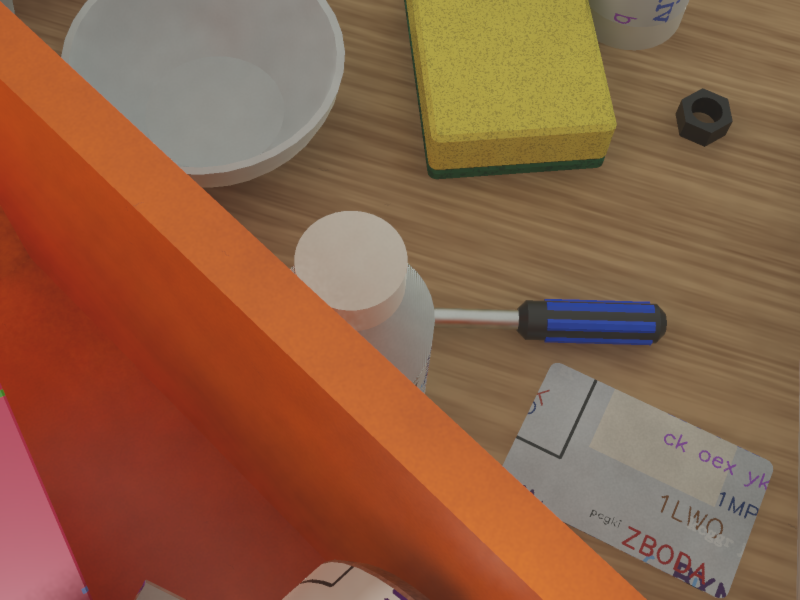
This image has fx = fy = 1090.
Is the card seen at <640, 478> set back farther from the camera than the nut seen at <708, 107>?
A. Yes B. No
B
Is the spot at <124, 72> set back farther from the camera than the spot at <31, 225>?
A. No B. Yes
B
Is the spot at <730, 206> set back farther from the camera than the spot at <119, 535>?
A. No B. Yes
B
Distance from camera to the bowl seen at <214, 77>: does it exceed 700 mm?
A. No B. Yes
A
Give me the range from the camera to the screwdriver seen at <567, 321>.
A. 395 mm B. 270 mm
A
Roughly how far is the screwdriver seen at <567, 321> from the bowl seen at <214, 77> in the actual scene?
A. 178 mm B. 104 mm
A
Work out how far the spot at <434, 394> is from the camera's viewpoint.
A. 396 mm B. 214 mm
A
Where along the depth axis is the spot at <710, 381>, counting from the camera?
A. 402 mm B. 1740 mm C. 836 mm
A
